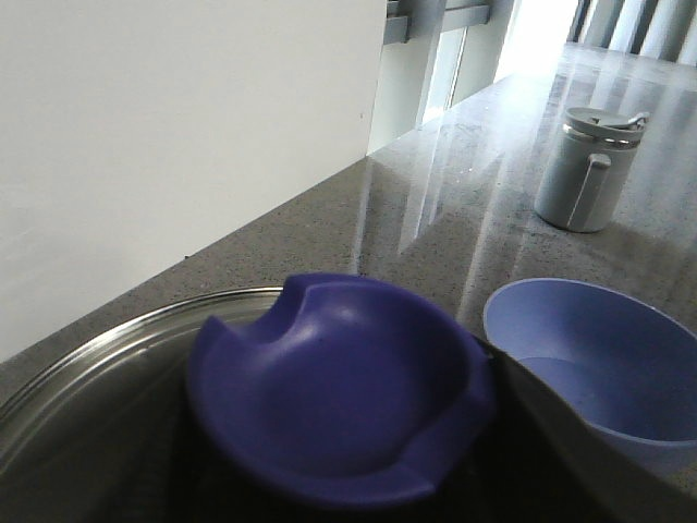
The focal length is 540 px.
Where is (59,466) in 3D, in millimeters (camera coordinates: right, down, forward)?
(-38, 30, 71)

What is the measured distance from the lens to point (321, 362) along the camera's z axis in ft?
0.368

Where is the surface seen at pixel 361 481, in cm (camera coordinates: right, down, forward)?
(0.2, 3.8, 8.4)

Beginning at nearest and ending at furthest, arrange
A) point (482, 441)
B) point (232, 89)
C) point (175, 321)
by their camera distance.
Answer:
point (482, 441) → point (175, 321) → point (232, 89)

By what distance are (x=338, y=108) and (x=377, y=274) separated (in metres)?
0.230

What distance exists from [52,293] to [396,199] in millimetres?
380

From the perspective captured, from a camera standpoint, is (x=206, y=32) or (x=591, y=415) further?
(x=206, y=32)

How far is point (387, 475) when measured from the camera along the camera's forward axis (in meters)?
0.086

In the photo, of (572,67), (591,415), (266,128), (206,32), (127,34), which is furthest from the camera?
(572,67)

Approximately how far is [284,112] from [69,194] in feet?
0.771

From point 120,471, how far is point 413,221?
1.745 feet

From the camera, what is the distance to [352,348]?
116 mm

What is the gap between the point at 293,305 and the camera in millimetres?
120

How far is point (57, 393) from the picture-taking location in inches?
7.76

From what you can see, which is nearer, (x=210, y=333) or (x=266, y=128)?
(x=210, y=333)

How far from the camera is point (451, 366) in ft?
0.357

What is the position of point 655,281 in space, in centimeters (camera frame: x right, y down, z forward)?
(31.0, 4.3, 54.9)

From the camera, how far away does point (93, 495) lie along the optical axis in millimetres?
64

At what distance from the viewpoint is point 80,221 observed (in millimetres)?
357

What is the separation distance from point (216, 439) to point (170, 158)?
0.353 m

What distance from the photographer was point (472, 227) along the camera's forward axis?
59.7 cm

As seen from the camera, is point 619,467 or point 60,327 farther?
point 60,327

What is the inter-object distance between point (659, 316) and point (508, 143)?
0.540m
